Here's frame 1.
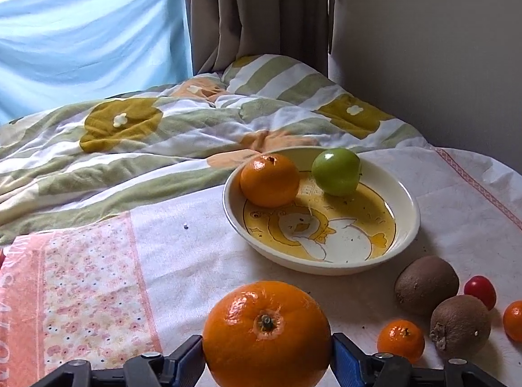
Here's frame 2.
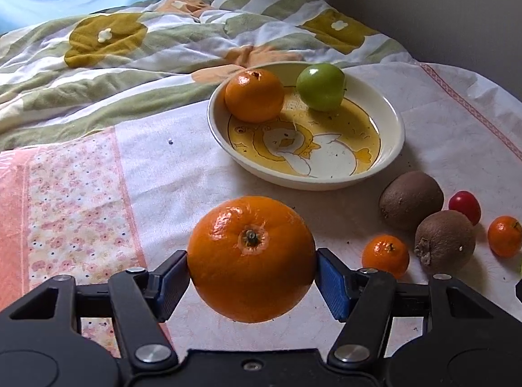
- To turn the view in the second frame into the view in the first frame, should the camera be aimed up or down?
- Up.
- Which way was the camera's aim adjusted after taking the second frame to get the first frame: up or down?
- Up.
